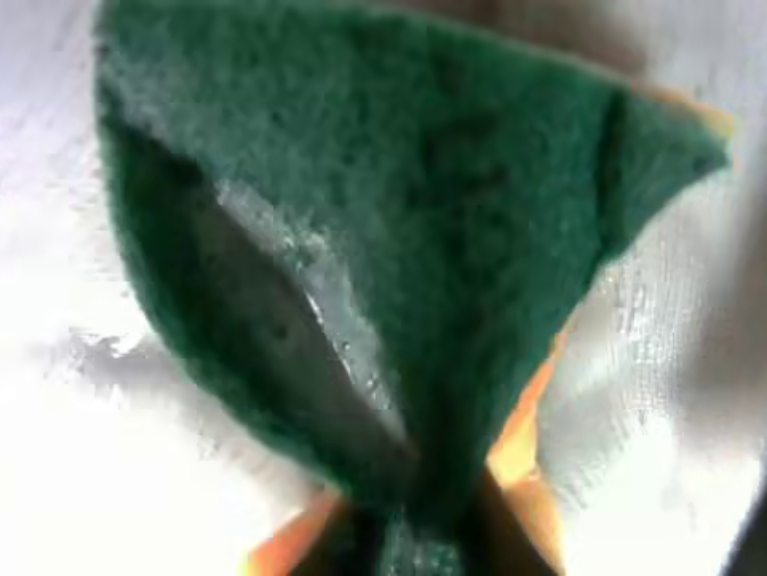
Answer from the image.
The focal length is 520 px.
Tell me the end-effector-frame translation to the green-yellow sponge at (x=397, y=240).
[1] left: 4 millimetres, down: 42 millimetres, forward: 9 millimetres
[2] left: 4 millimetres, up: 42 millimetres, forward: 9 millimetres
[2]

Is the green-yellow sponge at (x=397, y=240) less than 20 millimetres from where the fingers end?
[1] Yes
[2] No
[2]

